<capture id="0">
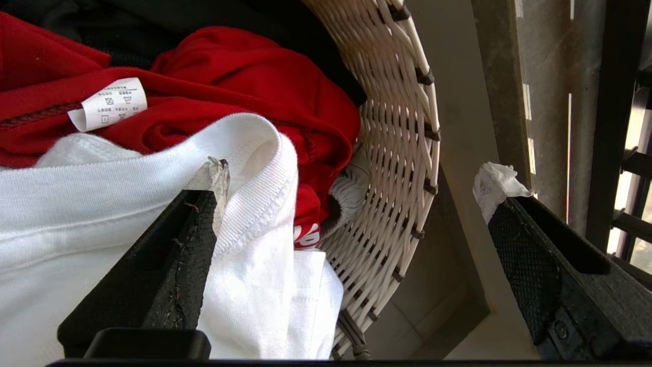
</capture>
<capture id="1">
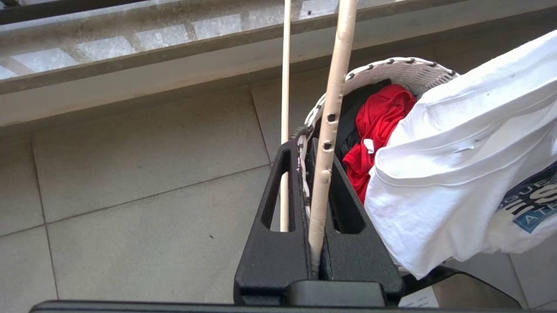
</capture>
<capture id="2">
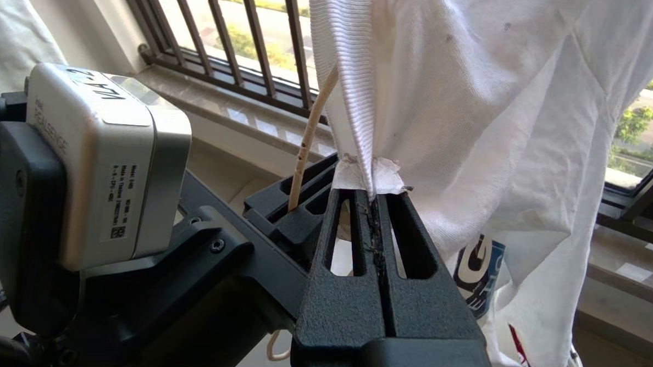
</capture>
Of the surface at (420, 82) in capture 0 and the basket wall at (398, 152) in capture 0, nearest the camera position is the surface at (420, 82) in capture 0.
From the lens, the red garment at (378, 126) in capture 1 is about 47 cm away.
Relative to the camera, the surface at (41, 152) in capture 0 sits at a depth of 12 cm.
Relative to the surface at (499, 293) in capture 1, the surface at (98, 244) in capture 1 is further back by 17 cm.
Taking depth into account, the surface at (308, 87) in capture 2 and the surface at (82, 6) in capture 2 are 75 cm apart.
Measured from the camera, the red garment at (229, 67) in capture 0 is 16 cm away.
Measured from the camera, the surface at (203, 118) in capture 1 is 80 cm away.
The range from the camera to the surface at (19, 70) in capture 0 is 12 cm.
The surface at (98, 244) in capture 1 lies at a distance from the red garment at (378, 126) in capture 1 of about 73 cm.
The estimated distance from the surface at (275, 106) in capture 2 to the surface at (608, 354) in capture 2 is 102 cm.
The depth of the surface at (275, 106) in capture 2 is 103 cm.
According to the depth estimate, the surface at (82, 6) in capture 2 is 107 cm from the camera.
